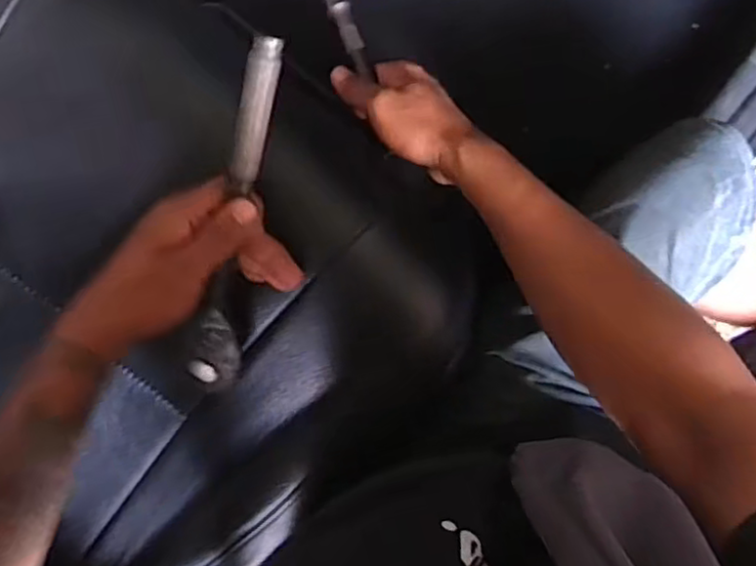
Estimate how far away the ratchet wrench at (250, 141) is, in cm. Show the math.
Edges: (257, 35), (208, 389)
Real size parallel to the image plane ≈ 23.2 cm
Size in the image = sqrt((257 - 208)^2 + (389 - 35)^2) = 357 px
Focal length ≈ 670 px
Distance = focal length * real size / size in the image = 670 * 23.2 / 357 = 43.5 cm
